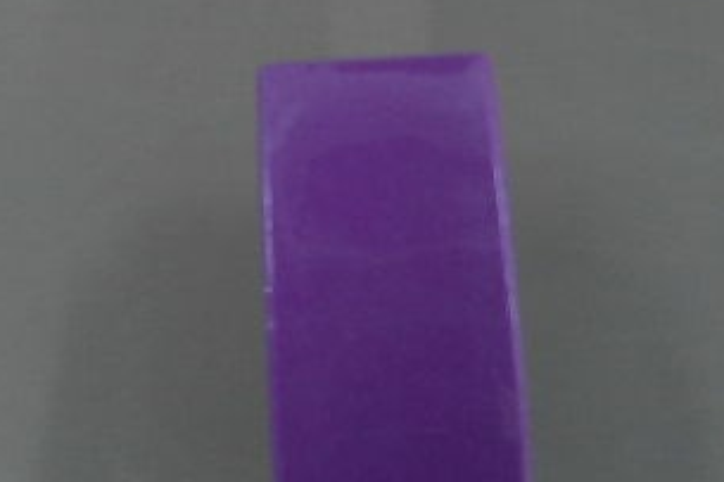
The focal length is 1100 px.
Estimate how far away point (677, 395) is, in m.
0.200
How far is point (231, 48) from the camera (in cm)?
19.3
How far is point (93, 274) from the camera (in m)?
0.194
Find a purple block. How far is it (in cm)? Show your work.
Pixel: (390, 264)
Edge pixels: (274, 402), (523, 390)
Apparent size = √((523 − 274)² + (402 − 390)²) = 249 px
Actual size ≈ 3.5 cm
Depth = focal length × actual size ÷ apparent size = 1100 × 3.5 ÷ 249 = 15.5 cm
